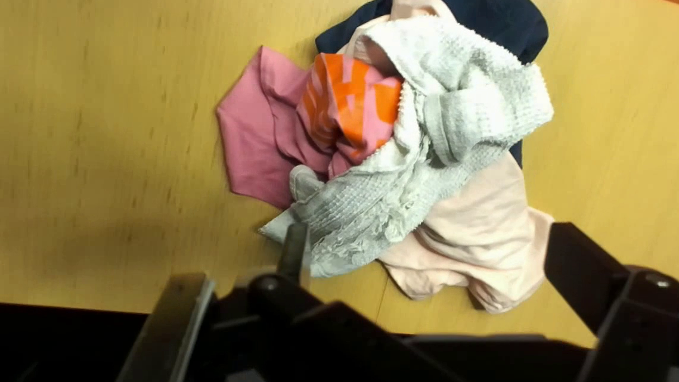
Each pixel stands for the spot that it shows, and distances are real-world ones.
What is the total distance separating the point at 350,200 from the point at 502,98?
0.145 meters

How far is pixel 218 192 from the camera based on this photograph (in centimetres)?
47.8

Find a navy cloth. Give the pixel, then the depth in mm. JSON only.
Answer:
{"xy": [495, 15], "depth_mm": 430}

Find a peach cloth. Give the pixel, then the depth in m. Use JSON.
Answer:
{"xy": [477, 229], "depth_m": 0.454}

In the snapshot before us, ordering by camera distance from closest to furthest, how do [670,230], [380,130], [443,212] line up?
[380,130]
[443,212]
[670,230]

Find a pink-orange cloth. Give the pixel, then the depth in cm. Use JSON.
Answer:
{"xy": [257, 134], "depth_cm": 44.7}

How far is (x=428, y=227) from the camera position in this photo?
45.5 cm

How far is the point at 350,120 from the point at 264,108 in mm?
135

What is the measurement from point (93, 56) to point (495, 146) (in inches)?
14.76

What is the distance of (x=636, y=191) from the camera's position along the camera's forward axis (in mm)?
549

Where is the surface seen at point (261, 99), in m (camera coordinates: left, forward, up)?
(0.078, 0.442, 0.092)

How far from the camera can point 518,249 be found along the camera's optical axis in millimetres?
495

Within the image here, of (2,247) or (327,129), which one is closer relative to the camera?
(327,129)

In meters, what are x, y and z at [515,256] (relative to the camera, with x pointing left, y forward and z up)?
(-0.203, 0.497, -0.076)

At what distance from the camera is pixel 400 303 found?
1.828ft

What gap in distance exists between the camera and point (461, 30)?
33.7cm

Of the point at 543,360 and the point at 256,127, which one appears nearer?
the point at 543,360

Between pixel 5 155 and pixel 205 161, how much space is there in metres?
0.187

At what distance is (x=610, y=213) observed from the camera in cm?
55.2

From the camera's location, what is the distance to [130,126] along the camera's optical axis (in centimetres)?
44.4
